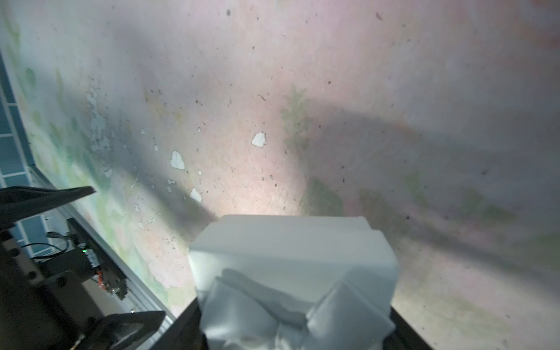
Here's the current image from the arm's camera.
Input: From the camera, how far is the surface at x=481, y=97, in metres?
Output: Maybe 0.081 metres.
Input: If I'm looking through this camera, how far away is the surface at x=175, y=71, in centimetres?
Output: 15.7 centimetres.
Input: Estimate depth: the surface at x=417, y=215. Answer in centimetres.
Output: Looks like 10.4 centimetres.
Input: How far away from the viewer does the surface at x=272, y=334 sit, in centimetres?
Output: The camera is 6.5 centimetres from the surface at x=272, y=334.
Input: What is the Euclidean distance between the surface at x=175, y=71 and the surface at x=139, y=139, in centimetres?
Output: That's roughly 9.4 centimetres.
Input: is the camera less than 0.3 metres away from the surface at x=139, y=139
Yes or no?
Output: Yes.
